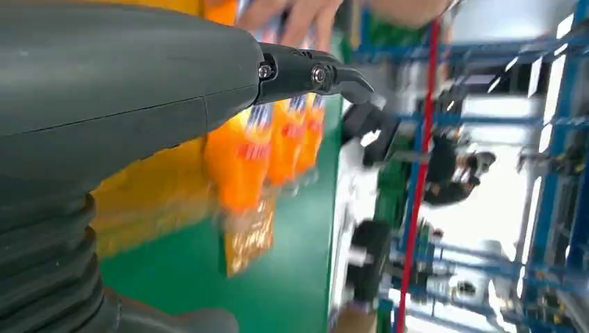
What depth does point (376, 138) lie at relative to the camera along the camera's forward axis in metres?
0.90

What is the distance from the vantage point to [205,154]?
36.9cm

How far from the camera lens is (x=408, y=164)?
2.69 metres

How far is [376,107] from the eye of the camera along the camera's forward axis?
0.97 meters

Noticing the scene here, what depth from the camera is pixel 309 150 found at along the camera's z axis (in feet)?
1.63

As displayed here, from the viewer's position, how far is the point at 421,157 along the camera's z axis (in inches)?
93.25
